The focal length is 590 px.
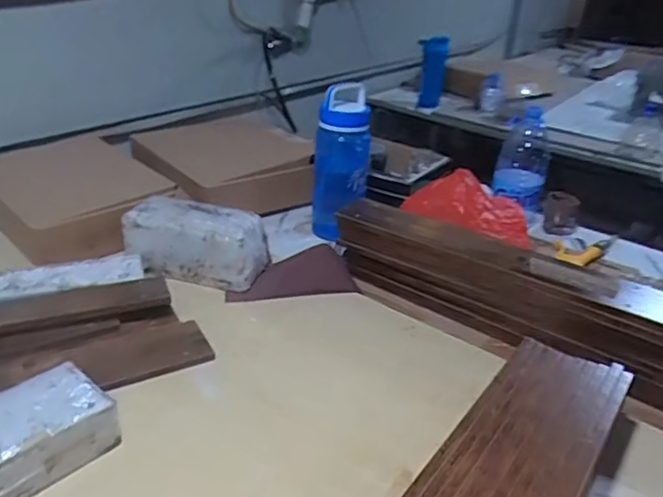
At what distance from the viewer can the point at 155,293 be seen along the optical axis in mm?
846

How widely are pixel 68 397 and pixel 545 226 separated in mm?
930

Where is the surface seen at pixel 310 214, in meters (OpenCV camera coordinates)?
(-0.044, -0.070, 1.225)

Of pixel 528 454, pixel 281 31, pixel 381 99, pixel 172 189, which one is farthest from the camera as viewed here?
pixel 381 99

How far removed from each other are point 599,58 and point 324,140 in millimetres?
1957

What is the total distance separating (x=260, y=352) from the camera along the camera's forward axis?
2.589ft

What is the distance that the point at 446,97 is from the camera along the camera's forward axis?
2096 mm

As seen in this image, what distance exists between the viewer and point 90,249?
38.64 inches

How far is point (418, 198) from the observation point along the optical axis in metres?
1.075

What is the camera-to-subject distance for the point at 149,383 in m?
0.741

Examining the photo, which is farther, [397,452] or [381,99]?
[381,99]

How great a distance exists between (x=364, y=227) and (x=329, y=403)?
0.318 metres

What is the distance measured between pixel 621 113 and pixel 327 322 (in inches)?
60.13

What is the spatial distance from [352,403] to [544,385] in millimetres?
225

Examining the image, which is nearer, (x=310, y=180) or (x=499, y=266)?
(x=499, y=266)

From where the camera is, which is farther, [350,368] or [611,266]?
[611,266]

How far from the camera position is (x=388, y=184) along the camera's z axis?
1187mm

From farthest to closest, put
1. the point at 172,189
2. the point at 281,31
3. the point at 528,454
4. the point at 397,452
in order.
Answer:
1. the point at 281,31
2. the point at 172,189
3. the point at 397,452
4. the point at 528,454

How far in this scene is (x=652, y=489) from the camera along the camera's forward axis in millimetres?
621

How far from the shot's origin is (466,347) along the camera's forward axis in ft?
2.749

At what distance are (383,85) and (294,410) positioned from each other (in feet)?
6.147

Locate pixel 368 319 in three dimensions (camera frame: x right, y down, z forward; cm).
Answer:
(5.5, 10.4, 87.0)

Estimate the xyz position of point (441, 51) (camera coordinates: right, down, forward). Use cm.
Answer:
(42.9, -76.6, 229.5)
